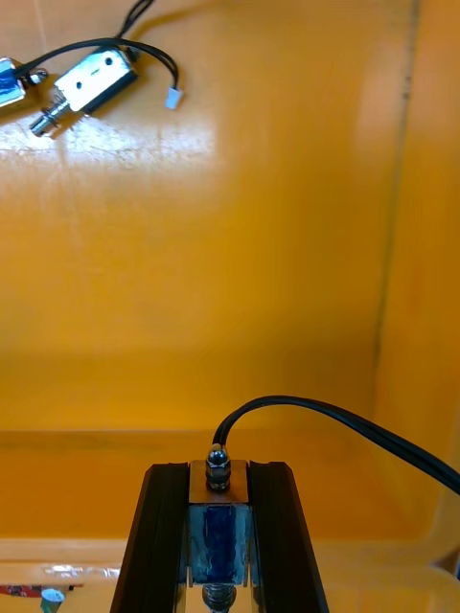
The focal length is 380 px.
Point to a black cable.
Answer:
[333, 412]

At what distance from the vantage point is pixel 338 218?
17.6 cm

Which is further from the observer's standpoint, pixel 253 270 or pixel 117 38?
pixel 253 270

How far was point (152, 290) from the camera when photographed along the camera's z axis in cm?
19.2

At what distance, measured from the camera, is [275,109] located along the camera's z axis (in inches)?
6.33

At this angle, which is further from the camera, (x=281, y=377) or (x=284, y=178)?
(x=281, y=377)

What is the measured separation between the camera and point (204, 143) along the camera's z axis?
0.547 ft

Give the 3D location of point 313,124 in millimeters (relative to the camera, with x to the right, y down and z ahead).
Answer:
(40, -75, 163)

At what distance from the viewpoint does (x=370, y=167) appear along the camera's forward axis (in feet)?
0.551

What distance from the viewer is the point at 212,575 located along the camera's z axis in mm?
91

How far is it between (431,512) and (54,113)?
0.229 meters

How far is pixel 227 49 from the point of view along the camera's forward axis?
154mm

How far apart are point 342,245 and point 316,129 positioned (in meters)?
0.054

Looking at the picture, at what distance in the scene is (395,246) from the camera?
0.179 metres

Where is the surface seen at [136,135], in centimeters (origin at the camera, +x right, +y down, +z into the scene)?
(-3.7, -7.2, 16.6)

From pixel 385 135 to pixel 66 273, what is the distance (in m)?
0.163

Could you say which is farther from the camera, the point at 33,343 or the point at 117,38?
the point at 33,343

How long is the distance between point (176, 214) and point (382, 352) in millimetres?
128
